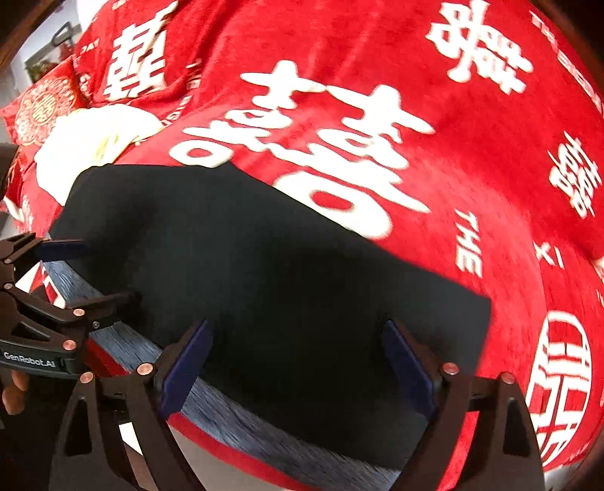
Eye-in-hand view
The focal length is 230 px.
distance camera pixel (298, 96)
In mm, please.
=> 337 mm
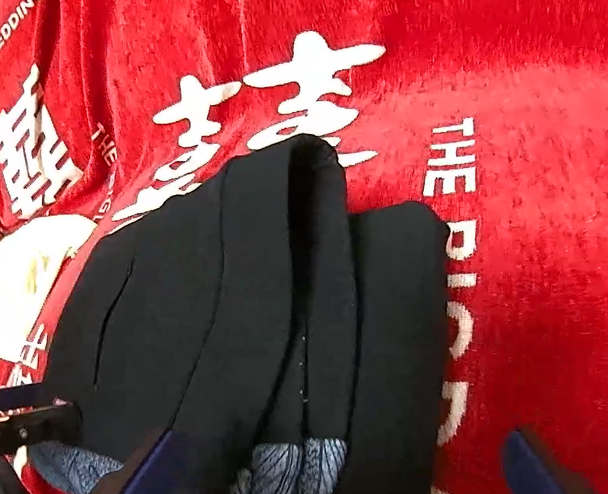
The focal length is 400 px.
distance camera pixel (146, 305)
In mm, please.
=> 191 mm
